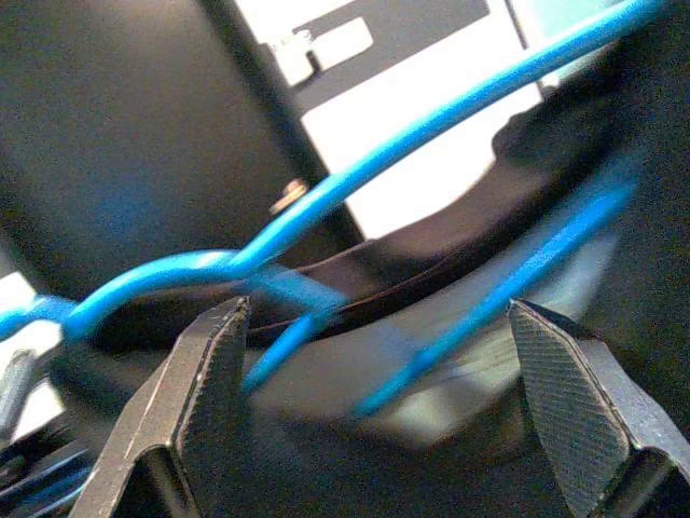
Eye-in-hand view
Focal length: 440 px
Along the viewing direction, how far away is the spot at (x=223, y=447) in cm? 8.1 cm.
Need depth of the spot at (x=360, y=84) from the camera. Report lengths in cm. 110.0 cm.
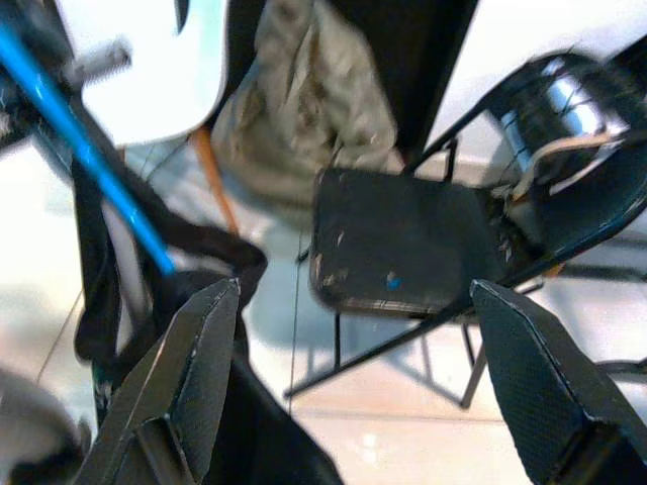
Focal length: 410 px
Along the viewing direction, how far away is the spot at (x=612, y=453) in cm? 6.6 cm.
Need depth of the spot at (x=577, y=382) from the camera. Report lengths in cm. 7.2 cm.
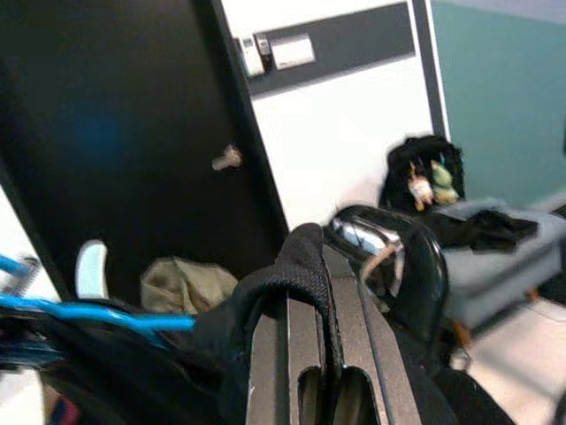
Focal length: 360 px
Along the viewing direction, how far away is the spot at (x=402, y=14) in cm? 135.3 cm.
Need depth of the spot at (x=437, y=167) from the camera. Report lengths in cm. 122.8 cm.
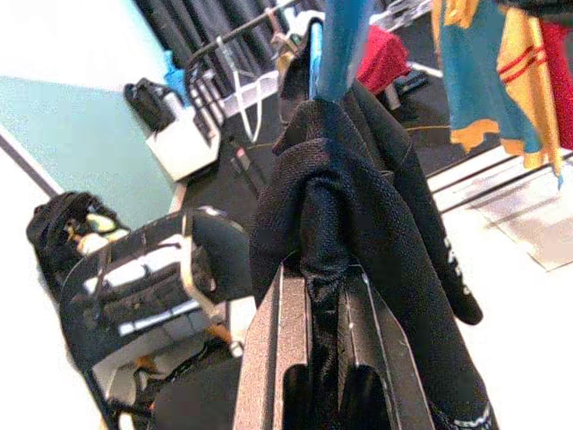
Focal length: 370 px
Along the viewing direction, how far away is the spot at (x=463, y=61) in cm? 97.0 cm.
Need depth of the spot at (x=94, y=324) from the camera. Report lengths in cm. 61.3 cm.
